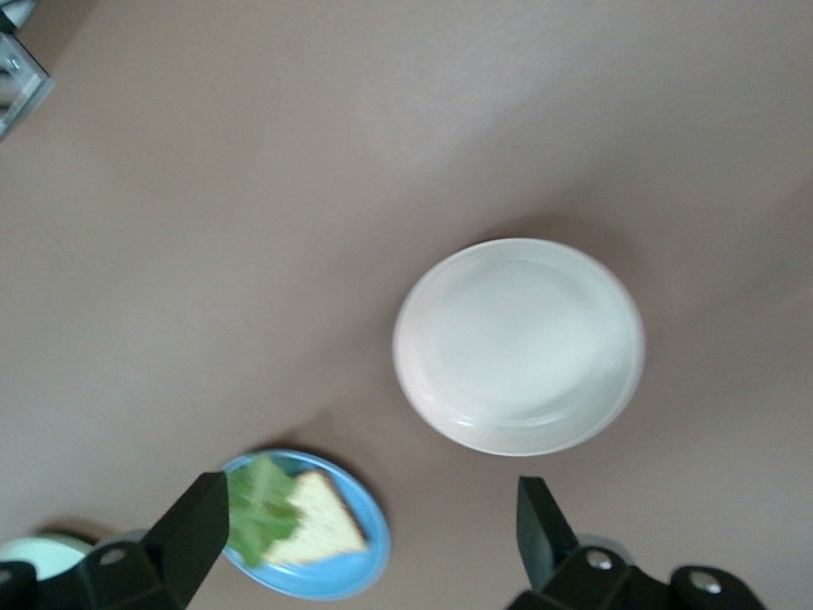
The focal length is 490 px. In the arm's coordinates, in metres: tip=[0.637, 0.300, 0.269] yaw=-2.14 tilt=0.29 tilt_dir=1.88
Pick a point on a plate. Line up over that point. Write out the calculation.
Plate: pixel (517, 342)
Where the gripper would land: (452, 275)
Offset right in the image ≈ 0.057 m
Offset up in the image ≈ -0.060 m
Image right, in the arm's axes = (cos(yaw), sin(yaw)) = (cos(-2.14), sin(-2.14)) = (-0.539, -0.842)
Image up, in the arm's axes = (-sin(yaw), cos(yaw)) = (0.842, -0.539)
Move = offset right * image right + offset up * image up = 0.057 * (-0.539, -0.842) + (-0.060) * (0.842, -0.539) = (-0.081, -0.016) m
New position = tip + move = (0.637, 0.300) + (-0.081, -0.016) = (0.556, 0.284) m
Distance to move = sqrt((-0.081)^2 + (-0.016)^2) = 0.083 m
Lined up before moving (within 0.02 m)? 0.083 >= 0.02, so no
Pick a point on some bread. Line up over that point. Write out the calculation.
Bread: pixel (328, 533)
Where the gripper would land: (452, 275)
Offset right in the image ≈ -0.127 m
Offset up in the image ≈ -0.293 m
Image right, in the arm's axes = (cos(yaw), sin(yaw)) = (cos(-2.14), sin(-2.14)) = (-0.539, -0.842)
Image up, in the arm's axes = (-sin(yaw), cos(yaw)) = (0.842, -0.539)
Move = offset right * image right + offset up * image up = -0.127 * (-0.539, -0.842) + (-0.293) * (0.842, -0.539) = (-0.178, 0.265) m
New position = tip + move = (0.637, 0.300) + (-0.178, 0.265) = (0.459, 0.565) m
Distance to move = sqrt((-0.178)^2 + 0.265^2) = 0.319 m
Lined up before moving (within 0.02 m)? 0.319 >= 0.02, so no
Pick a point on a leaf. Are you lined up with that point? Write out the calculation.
Leaf: pixel (263, 517)
Where the gripper would land: (452, 275)
Offset right in the image ≈ -0.190 m
Offset up in the image ≈ -0.265 m
Image right, in the arm's axes = (cos(yaw), sin(yaw)) = (cos(-2.14), sin(-2.14)) = (-0.539, -0.842)
Image up, in the arm's axes = (-sin(yaw), cos(yaw)) = (0.842, -0.539)
Move = offset right * image right + offset up * image up = -0.190 * (-0.539, -0.842) + (-0.265) * (0.842, -0.539) = (-0.121, 0.303) m
New position = tip + move = (0.637, 0.300) + (-0.121, 0.303) = (0.516, 0.603) m
Distance to move = sqrt((-0.121)^2 + 0.303^2) = 0.326 m
Lined up (within 0.02 m)? 0.326 >= 0.02, so no
